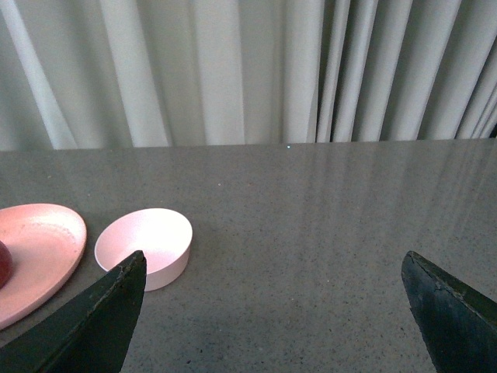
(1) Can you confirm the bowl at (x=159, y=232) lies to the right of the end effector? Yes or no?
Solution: no
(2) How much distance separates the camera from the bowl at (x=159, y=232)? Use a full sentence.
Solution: From the lens, the bowl at (x=159, y=232) is about 436 millimeters away.
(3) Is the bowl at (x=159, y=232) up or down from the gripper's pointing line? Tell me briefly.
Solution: It's down.
